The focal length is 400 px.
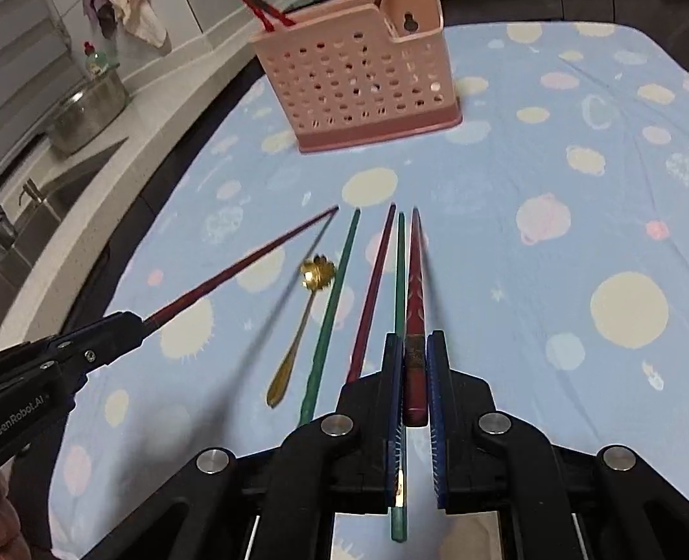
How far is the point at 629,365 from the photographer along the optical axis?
180mm

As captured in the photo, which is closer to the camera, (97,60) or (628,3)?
(628,3)

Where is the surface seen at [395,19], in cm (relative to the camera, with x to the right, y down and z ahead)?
(4.2, -26.2, 34.4)

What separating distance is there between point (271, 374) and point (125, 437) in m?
0.154

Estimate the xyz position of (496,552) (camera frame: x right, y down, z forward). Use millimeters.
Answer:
(66, 136, 154)

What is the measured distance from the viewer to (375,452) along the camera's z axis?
0.239 feet

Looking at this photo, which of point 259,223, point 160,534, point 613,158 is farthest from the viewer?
point 259,223

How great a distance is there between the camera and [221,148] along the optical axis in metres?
0.529

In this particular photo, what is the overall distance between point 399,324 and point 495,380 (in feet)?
0.242

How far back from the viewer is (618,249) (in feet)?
0.733

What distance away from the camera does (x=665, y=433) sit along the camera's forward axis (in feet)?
0.487

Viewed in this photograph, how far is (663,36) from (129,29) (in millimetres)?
1287

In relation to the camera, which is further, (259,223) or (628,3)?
(628,3)

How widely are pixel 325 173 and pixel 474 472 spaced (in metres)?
0.363

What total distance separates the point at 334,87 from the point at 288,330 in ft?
0.776

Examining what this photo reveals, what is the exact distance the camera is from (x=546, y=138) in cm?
31.4

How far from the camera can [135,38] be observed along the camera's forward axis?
2.699 ft

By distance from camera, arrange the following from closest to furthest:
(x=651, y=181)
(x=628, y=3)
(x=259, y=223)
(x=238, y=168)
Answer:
(x=651, y=181), (x=259, y=223), (x=238, y=168), (x=628, y=3)

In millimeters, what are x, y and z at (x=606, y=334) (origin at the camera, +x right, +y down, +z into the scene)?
(150, 35, 197)

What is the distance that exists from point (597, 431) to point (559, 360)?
0.160 feet

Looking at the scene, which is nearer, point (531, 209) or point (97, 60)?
point (531, 209)

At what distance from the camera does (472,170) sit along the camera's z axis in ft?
1.052

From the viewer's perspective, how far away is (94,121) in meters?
0.766
